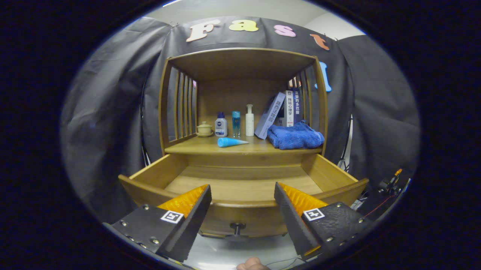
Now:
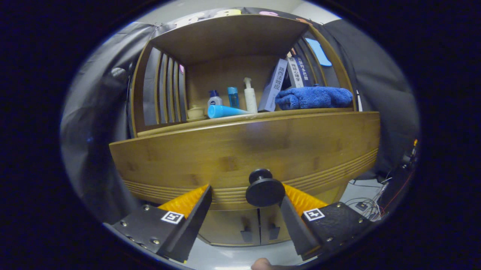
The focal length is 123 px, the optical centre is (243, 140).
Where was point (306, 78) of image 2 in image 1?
[297, 113]
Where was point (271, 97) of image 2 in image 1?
[265, 128]
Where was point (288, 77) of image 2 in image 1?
[283, 109]
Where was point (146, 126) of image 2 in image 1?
[169, 143]
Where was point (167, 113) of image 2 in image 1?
[182, 128]
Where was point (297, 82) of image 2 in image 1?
[289, 116]
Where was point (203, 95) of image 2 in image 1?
[211, 112]
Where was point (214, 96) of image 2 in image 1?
[220, 117]
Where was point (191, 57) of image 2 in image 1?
[203, 76]
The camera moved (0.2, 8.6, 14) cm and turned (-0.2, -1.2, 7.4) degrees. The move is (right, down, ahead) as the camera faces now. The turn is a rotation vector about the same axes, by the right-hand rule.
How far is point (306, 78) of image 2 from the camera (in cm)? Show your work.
Same point in image 1: (297, 113)
Lens distortion: too large to triangulate
Estimated depth ≈ 35.3 cm
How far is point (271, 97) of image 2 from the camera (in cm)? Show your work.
Same point in image 1: (265, 128)
Lens distortion: too large to triangulate
Estimated depth ≈ 37.6 cm
